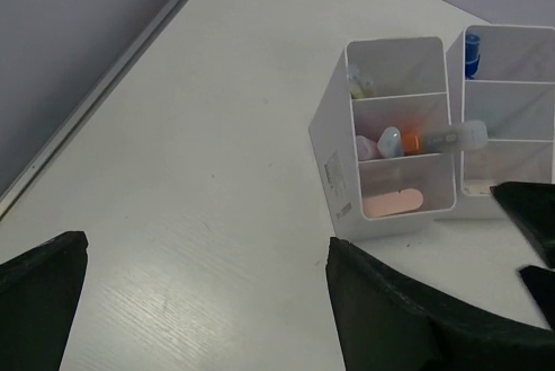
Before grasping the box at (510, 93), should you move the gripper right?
Yes.
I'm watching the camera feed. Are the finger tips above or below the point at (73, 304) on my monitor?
Above.
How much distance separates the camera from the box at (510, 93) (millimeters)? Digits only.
422
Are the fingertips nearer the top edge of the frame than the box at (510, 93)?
No.
